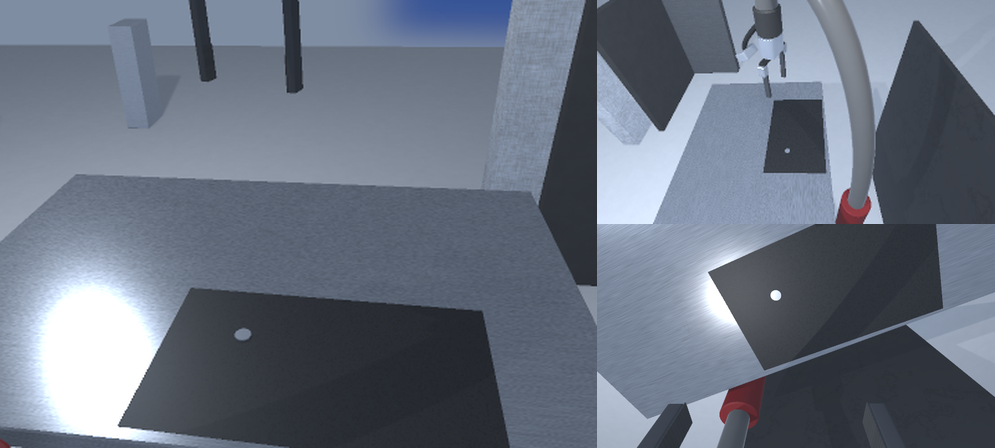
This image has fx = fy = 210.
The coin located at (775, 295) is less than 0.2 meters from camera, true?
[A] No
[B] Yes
[A] No
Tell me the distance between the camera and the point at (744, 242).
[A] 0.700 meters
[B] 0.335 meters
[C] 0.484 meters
[B] 0.335 meters
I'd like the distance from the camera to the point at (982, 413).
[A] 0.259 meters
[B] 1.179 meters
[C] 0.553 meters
[C] 0.553 meters
